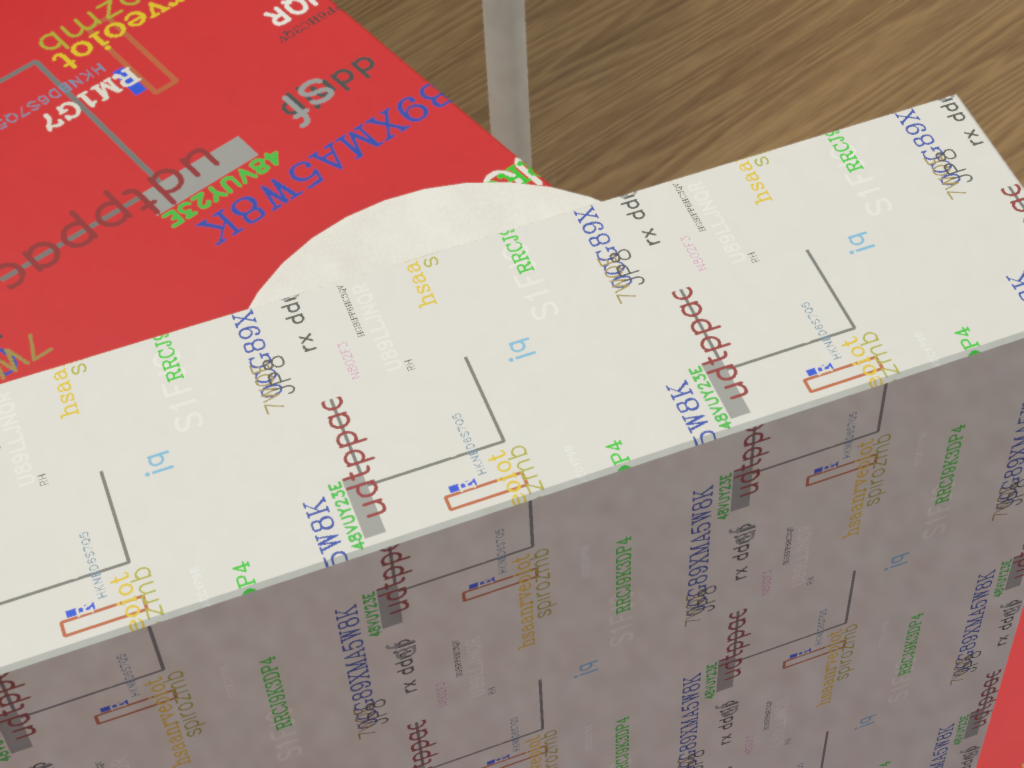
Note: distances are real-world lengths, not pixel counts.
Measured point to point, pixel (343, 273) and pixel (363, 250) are 1.2 centimetres apart.
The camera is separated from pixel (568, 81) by 176.2 centimetres.
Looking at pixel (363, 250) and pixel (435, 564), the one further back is pixel (363, 250).
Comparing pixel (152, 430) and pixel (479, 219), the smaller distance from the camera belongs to pixel (152, 430).
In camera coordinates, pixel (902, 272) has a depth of 36.7 centimetres.
